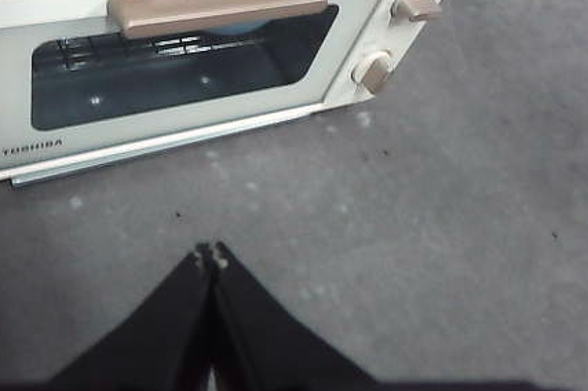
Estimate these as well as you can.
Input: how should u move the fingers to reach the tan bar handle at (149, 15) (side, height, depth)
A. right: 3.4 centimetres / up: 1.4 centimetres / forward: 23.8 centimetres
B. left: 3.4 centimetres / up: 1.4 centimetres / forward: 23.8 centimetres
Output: B.
